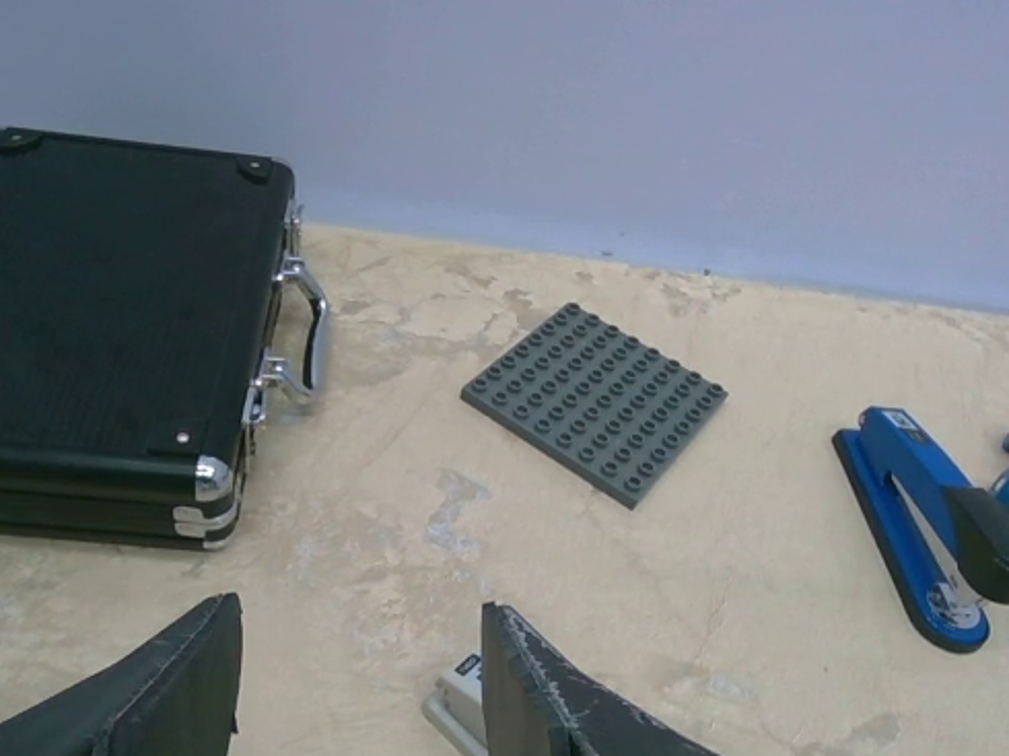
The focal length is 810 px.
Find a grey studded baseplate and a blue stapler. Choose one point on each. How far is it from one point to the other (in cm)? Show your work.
Grey studded baseplate: at (594, 398), depth: about 50.9 cm
Blue stapler: at (956, 553), depth: about 41.4 cm
Difference in the image plane: about 19.1 cm
Depth difference = 50.9 - 41.4 = 9.5 cm
Distance = sqrt(difference in the image plane^2 + depth difference^2) = sqrt(19.1^2 + 9.5^2) = 21.3 cm
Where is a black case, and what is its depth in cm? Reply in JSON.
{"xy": [58, 369], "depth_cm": 40.1}
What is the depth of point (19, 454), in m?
0.367
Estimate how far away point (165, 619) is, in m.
0.387
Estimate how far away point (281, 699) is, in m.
0.368
